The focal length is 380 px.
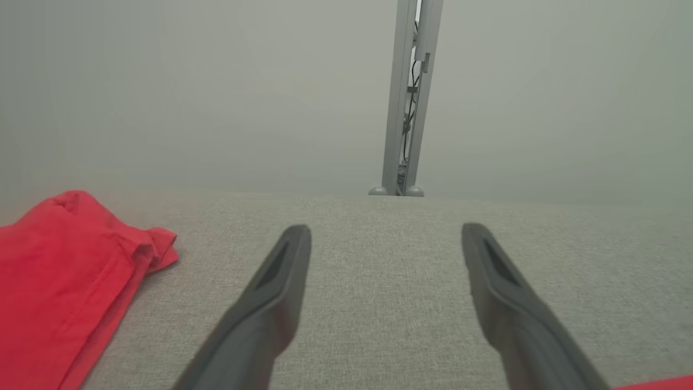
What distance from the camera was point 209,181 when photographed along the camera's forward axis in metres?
0.768

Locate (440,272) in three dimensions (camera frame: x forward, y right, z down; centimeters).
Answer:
(31.3, 7.7, 6.4)

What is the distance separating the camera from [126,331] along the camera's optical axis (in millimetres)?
257

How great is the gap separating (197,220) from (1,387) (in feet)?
0.652

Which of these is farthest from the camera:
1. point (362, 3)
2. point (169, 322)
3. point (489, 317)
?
point (362, 3)

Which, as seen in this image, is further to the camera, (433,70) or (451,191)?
(451,191)

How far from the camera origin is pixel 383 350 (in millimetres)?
245

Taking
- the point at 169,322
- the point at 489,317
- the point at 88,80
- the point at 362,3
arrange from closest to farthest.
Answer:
the point at 489,317
the point at 169,322
the point at 362,3
the point at 88,80

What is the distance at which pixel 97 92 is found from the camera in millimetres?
693

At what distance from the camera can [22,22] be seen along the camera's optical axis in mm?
637

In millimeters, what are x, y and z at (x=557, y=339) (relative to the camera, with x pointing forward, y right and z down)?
(67, 38, 26)

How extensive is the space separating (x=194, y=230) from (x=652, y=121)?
2.721ft

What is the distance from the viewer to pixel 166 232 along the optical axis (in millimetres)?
320

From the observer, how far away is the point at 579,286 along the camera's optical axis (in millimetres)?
300

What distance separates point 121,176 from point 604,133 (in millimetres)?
939

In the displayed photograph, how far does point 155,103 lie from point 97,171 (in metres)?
0.187

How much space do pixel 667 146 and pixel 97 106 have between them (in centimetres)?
109.2

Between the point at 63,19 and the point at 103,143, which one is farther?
the point at 103,143

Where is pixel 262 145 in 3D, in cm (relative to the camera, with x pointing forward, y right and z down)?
(73.1, -15.4, -9.2)

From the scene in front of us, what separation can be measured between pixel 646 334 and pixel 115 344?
0.354 meters

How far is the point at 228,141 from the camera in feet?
2.389

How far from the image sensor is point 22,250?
0.271m

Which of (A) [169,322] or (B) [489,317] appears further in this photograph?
(A) [169,322]
